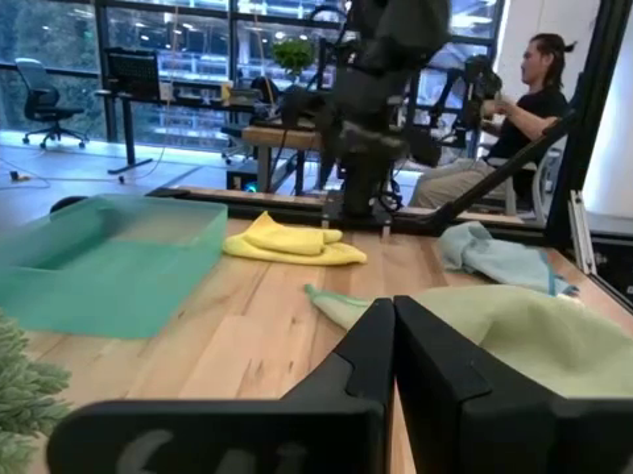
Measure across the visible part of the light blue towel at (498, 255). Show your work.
Actual size ≈ 15.2 cm
Edge pixels: (438, 239), (547, 269)
Size in the image = √((547 − 438)² + (269 − 239)²) = 113 px
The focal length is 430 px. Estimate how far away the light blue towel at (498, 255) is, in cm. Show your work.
Depth = focal length × actual size / size in the image = 430 × 15.2 / 113 = 57.8 cm
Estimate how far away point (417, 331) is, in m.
0.083
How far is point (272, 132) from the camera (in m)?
1.552
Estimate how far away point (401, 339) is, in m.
0.087
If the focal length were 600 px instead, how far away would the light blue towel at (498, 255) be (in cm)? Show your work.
Depth = focal length × actual size / size in the image = 600 × 15.2 / 113 = 80.7 cm
